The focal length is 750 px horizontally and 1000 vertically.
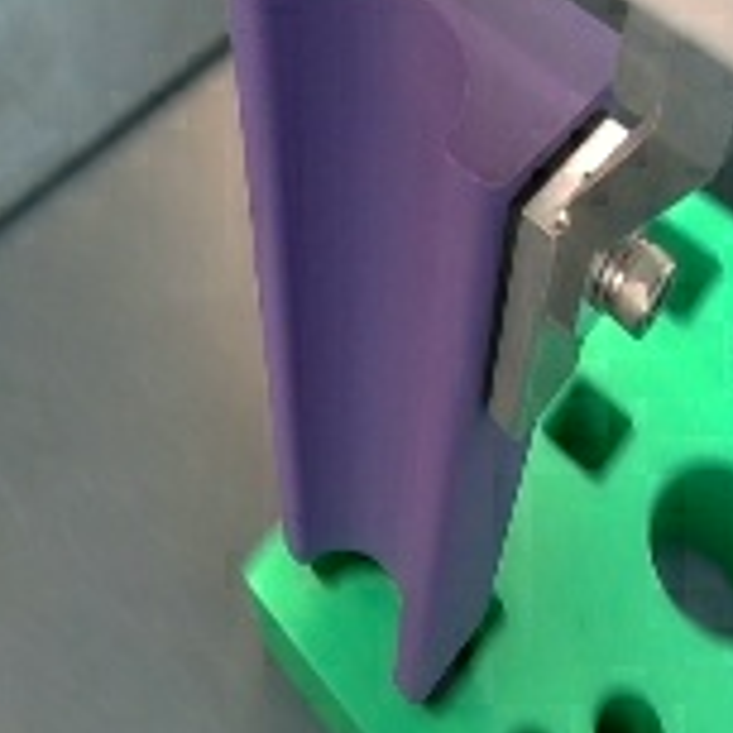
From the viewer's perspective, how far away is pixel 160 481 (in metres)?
0.336

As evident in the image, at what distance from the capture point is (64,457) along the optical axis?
0.344 metres

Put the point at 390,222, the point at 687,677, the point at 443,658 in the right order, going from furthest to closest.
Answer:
the point at 687,677 > the point at 443,658 > the point at 390,222

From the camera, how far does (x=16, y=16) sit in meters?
0.417

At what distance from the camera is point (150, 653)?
0.983 feet

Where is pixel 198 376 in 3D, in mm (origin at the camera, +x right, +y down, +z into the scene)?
(-81, 4, 362)

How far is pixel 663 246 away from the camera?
1.090 ft

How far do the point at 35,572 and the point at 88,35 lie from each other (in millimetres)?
241

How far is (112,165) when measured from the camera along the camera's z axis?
1.420 feet

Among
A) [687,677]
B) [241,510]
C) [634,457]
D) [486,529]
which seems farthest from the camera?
[241,510]

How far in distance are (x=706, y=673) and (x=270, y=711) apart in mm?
157

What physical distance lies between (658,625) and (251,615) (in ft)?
0.514

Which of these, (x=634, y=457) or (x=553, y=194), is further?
(x=634, y=457)

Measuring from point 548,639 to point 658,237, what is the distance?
6.19 inches

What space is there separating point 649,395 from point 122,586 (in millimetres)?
222

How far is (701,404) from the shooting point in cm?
28.3

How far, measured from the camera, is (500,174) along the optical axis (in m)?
0.104

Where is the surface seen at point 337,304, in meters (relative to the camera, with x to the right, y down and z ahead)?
(-0.006, -0.010, 0.165)

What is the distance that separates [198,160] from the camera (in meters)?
0.432

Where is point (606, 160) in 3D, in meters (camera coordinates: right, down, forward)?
(0.033, -0.021, 0.103)

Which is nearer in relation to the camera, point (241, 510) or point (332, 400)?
point (332, 400)

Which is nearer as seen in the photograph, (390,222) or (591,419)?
(390,222)

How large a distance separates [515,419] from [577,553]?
14.1cm
